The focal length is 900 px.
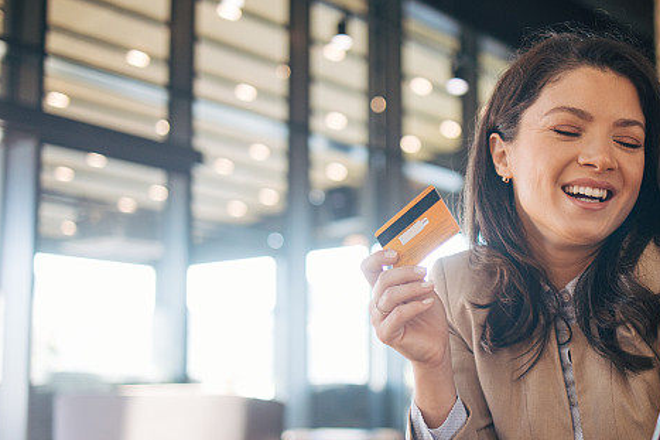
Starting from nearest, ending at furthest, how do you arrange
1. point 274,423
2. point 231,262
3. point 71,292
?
point 274,423
point 71,292
point 231,262

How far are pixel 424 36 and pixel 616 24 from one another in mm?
6064

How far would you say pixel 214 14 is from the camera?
6856 millimetres

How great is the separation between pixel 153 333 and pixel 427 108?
3.68 metres

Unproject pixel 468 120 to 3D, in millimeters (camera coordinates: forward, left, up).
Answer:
(8989, -1382, 987)

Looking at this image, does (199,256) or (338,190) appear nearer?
(199,256)

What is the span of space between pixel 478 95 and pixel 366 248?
89.9 inches

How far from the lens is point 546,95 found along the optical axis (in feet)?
5.11

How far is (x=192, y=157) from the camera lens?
248 inches

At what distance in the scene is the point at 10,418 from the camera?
5.28 meters

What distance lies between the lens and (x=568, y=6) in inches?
378

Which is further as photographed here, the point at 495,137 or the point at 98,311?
the point at 98,311

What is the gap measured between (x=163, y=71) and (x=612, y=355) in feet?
17.6

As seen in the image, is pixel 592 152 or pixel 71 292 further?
pixel 71 292

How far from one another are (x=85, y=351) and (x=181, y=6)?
250 centimetres

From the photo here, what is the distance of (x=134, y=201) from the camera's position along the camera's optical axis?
20.0ft

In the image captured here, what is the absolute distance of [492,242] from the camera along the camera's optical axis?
5.62 ft

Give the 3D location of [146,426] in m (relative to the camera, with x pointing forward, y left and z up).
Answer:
(4.42, 0.88, -1.00)

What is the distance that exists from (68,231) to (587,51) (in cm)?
459

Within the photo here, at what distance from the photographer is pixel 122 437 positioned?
4.46 metres

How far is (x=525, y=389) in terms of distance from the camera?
4.81ft

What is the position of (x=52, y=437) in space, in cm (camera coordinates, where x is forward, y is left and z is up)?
(524, 156, -124)

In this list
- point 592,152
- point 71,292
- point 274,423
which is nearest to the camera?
point 592,152
